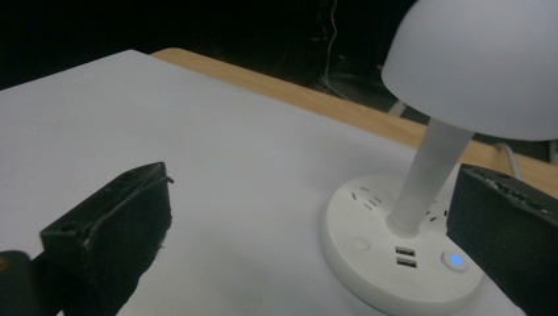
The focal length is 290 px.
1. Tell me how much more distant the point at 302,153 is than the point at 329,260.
11.4 centimeters
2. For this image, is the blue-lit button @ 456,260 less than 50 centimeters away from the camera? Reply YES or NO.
YES
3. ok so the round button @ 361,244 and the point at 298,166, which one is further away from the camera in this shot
the point at 298,166
